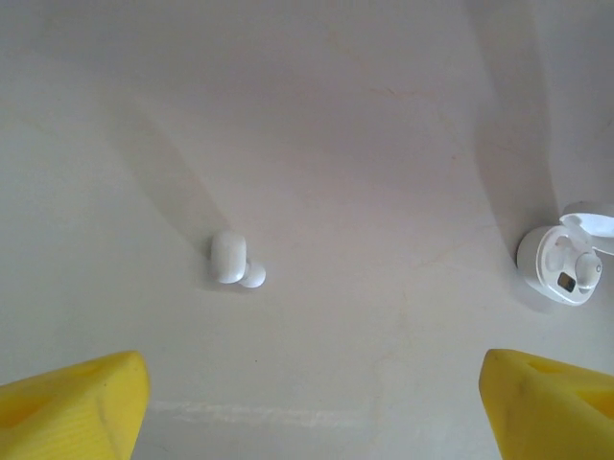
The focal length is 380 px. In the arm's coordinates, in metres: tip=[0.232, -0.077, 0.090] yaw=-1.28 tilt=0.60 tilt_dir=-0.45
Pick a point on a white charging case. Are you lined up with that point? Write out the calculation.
White charging case: at (557, 261)
Spot straight below the gripper: (239, 308)
Error right in the picture ≈ 0.181 m
Error up in the picture ≈ 0.013 m
Picture right, in the arm's axes = (cos(yaw), sin(yaw)) = (cos(-1.28), sin(-1.28)) = (0.287, -0.958)
Picture up, in the arm's axes = (-sin(yaw), cos(yaw)) = (0.958, 0.287)
Move = error right * picture right + error up * picture up = 0.181 * (0.287, -0.958) + 0.013 * (0.958, 0.287) = (0.064, -0.170) m
Goal = tip + move = (0.232, -0.077) + (0.064, -0.170) = (0.296, -0.247) m
Distance to move = sqrt(0.064^2 + (-0.170)^2) = 0.182 m
Lined up (within 0.02 m)? 0.182 >= 0.02, so no
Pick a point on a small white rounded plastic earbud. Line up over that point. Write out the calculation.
Small white rounded plastic earbud: at (589, 267)
Spot straight below the gripper: (239, 308)
Error right in the picture ≈ 0.203 m
Error up in the picture ≈ 0.007 m
Picture right, in the arm's axes = (cos(yaw), sin(yaw)) = (cos(-1.28), sin(-1.28)) = (0.287, -0.958)
Picture up, in the arm's axes = (-sin(yaw), cos(yaw)) = (0.958, 0.287)
Move = error right * picture right + error up * picture up = 0.203 * (0.287, -0.958) + 0.007 * (0.958, 0.287) = (0.065, -0.192) m
Goal = tip + move = (0.232, -0.077) + (0.065, -0.192) = (0.297, -0.269) m
Distance to move = sqrt(0.065^2 + (-0.192)^2) = 0.203 m
Lined up already (within 0.02 m)? 0.203 >= 0.02, so no
